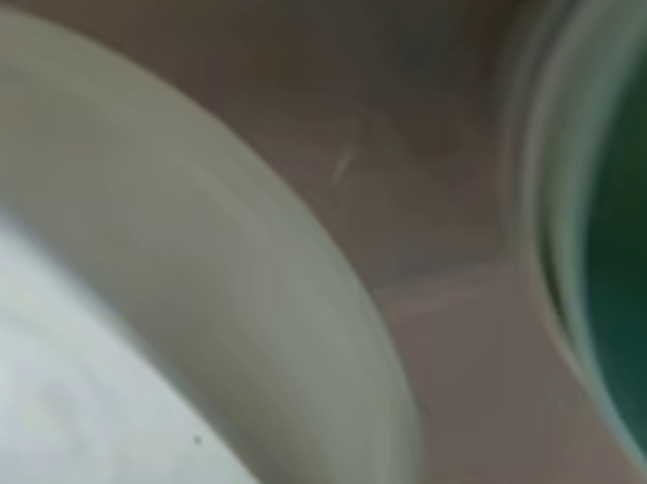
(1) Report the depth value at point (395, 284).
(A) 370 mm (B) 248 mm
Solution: B
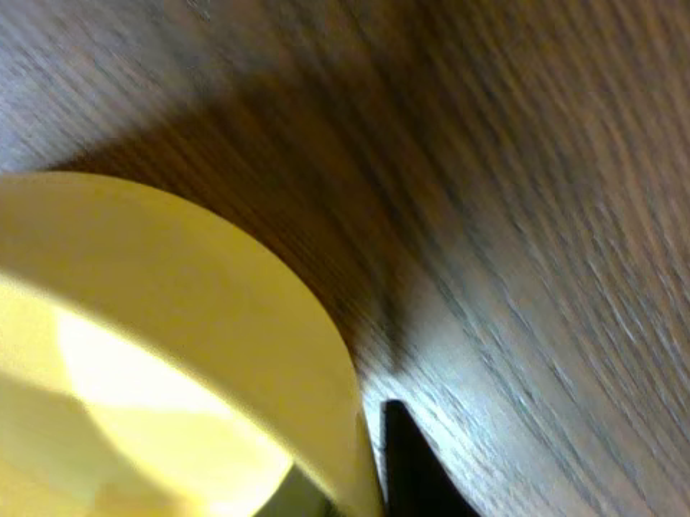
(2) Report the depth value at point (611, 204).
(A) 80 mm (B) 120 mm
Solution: A
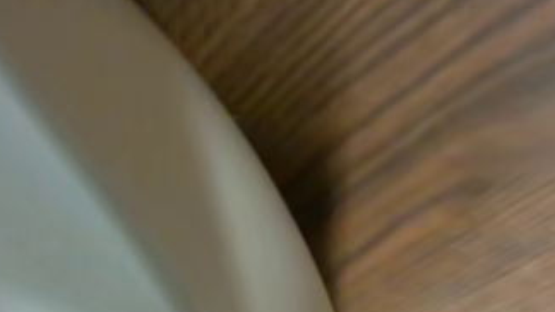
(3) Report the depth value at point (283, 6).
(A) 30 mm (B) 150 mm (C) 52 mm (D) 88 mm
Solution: D
